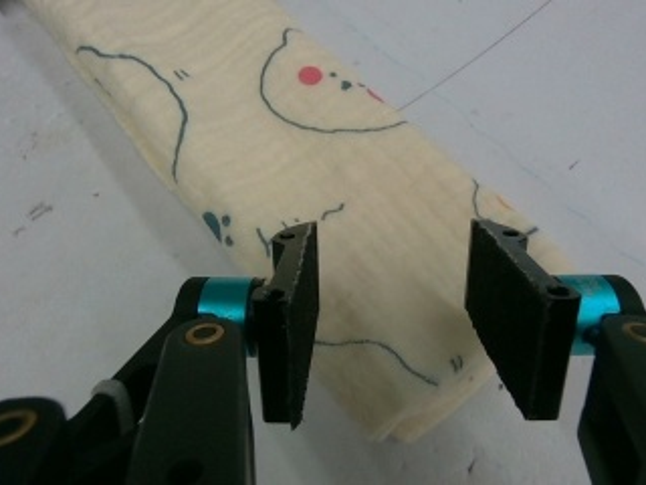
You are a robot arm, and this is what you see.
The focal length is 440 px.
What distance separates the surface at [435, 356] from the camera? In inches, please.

3.8

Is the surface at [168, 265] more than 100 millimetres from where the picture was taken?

Yes

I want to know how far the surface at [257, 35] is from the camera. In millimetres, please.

150

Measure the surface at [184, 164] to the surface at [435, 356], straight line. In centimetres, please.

8.7

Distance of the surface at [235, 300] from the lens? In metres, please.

0.077

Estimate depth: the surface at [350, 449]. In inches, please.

4.6

